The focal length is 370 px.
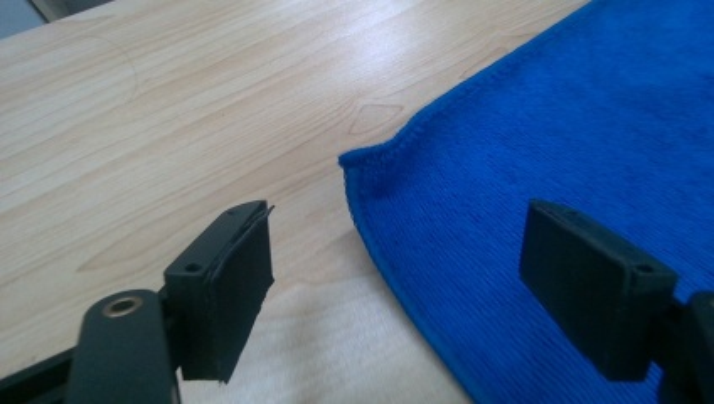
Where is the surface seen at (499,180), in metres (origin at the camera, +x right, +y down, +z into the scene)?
(0.060, -0.009, 0.155)

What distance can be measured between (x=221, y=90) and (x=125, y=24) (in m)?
0.095

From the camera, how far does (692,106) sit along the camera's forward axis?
0.574 ft

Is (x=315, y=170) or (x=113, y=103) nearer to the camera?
(x=315, y=170)

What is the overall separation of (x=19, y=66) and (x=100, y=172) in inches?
4.15

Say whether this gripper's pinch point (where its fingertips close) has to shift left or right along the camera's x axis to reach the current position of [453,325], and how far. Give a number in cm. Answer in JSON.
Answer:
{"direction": "right", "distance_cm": 2.4}

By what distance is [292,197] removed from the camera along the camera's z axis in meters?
0.158

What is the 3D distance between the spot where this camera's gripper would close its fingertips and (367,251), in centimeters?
3.0

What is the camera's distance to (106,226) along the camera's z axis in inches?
6.05

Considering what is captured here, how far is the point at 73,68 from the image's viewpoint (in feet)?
0.676

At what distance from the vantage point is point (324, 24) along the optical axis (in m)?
0.219

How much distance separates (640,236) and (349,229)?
0.115 m

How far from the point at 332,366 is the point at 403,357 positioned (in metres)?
0.024

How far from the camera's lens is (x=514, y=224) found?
145 millimetres

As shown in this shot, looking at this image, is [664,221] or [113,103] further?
[113,103]

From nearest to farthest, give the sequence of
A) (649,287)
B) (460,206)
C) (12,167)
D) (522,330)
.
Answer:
(649,287)
(522,330)
(460,206)
(12,167)

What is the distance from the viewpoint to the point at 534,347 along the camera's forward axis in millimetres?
123

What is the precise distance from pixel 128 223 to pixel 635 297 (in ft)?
0.565

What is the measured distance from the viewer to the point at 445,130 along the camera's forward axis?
0.555 feet

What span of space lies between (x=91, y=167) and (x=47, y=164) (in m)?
0.022

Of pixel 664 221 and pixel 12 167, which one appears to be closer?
pixel 664 221

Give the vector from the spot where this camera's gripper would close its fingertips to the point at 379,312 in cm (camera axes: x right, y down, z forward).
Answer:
(-0.2, 3.2, 1.9)

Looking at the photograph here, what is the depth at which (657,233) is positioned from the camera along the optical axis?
0.143 metres

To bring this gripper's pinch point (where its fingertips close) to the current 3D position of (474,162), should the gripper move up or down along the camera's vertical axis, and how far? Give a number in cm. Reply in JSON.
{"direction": "up", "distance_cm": 2.5}

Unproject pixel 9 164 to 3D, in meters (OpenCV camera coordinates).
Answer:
(-0.165, -0.018, 0.172)

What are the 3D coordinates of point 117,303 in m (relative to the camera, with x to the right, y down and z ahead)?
(-0.042, 0.018, 0.064)

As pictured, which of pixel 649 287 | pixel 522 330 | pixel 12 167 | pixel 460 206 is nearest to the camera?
pixel 649 287
